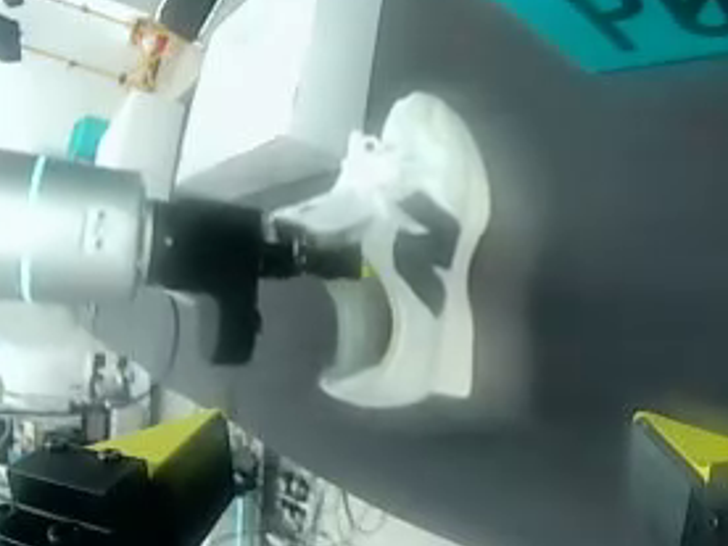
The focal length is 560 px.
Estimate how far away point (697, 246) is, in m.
0.35
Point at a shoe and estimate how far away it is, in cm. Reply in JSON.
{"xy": [410, 193], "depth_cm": 46.7}
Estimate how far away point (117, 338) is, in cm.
134.2
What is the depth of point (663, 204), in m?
0.38
